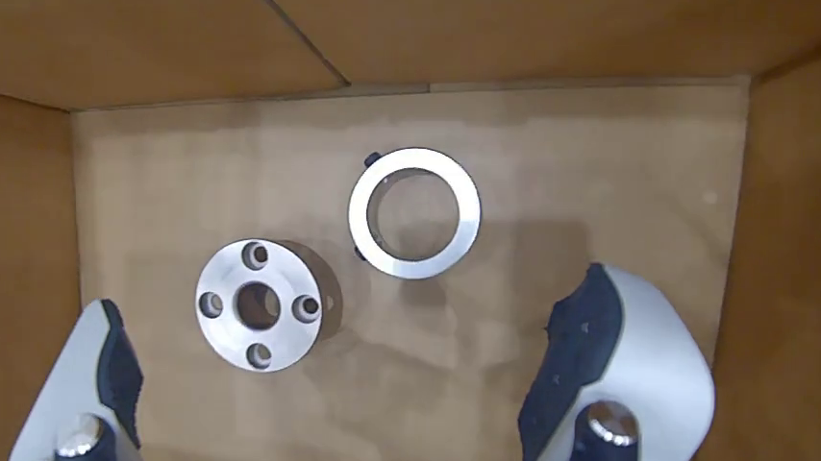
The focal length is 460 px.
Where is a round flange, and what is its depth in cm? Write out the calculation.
Position in the image: (421, 159)
Edge pixels: (348, 213), (481, 213)
Apparent size = 481 − 348 = 133 px
True size ≈ 5.0 cm
Depth = focal length × true size / apparent size = 460 × 5.0 / 133 = 17.3 cm
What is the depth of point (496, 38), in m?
0.127
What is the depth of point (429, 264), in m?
0.172
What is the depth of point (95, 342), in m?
0.100
